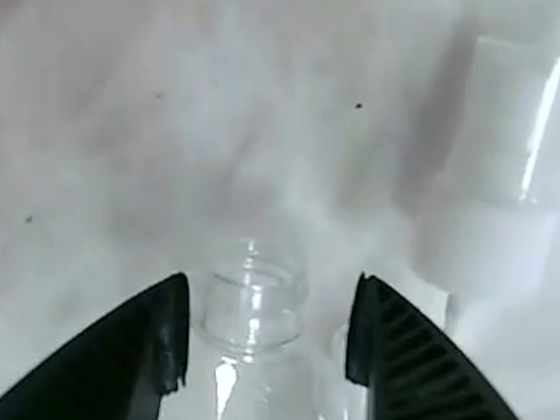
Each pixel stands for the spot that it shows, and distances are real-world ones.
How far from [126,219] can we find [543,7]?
8.2cm

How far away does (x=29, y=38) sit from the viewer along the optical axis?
123 mm

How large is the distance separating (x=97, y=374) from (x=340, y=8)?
7.2 centimetres

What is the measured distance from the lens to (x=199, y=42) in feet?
0.41

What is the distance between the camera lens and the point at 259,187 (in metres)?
0.13

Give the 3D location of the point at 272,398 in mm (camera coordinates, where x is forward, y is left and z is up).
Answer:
(152, 2, -40)

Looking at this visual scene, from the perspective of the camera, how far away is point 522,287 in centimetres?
14.0

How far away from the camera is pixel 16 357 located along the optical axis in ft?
0.48

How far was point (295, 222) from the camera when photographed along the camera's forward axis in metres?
0.14

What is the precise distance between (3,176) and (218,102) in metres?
0.04

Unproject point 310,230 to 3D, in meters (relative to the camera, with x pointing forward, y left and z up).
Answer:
(0.136, -0.006, -0.004)

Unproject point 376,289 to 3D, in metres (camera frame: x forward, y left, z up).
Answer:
(0.129, -0.017, -0.014)

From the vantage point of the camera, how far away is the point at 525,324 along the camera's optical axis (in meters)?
0.14

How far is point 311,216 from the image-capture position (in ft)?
0.44

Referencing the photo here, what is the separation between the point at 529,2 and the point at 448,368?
6.2cm

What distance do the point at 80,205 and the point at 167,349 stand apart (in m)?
0.03

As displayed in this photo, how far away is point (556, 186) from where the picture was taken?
0.13m

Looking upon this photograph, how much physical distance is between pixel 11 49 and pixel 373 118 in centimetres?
6.4
